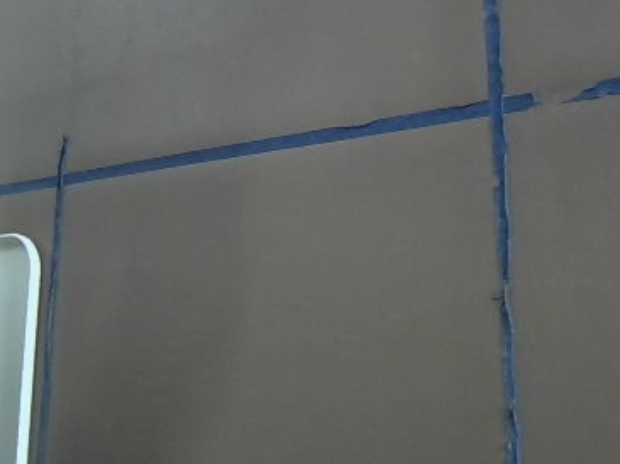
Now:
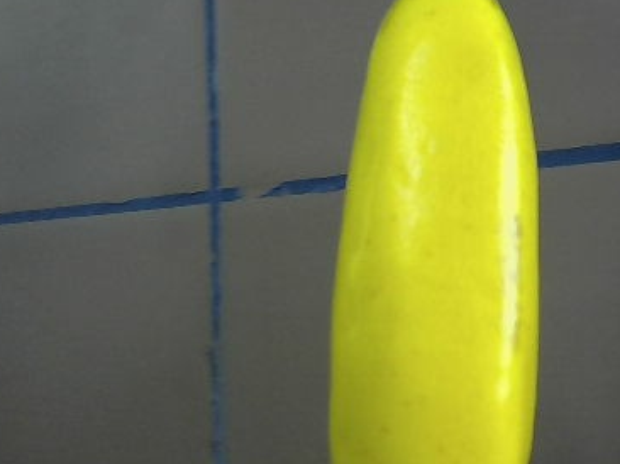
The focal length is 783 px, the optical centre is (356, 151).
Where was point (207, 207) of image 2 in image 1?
[487, 120]
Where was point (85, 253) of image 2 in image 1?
[310, 188]
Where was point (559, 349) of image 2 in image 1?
out of view
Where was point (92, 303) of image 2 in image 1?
[321, 248]
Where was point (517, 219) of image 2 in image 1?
out of view
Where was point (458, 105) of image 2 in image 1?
out of view
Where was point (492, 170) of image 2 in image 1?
out of view
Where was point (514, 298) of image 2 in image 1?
out of view
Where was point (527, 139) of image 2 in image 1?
out of view
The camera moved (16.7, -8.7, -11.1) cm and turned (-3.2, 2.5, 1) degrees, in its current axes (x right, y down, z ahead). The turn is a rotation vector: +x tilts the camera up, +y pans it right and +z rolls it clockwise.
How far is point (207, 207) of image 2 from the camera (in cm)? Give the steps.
In image 1: (487, 120)
Lens distortion: small
Without the rotation = (487, 120) rotated by (3.2, -2.5, -1) degrees = (452, 74)
Disparity in x = 452 − 207 = 245 px
Pixels from centre = 452 − 356 = 96 px
Depth = (focal length × move right − pixels from centre × move ahead) / disparity = (783 × 16.7 − 96 × (-11.1)) / 245 = (13076.1 − (-1065.6)) / 245 = 14141.7 / 245 = 57.7 cm
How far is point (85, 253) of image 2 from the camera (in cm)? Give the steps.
In image 1: (310, 188)
Lens distortion: small
Without the rotation = (310, 188) rotated by (3.2, -2.5, -1) degrees = (276, 145)
Disparity in x = 276 − 85 = 191 px
Pixels from centre = 276 − 356 = -80 px
Depth = (focal length × move right − pixels from centre × move ahead) / disparity = (783 × 16.7 − (-80) × (-11.1)) / 191 = (13076.1 − 888) / 191 = 12188.1 / 191 = 63.8 cm
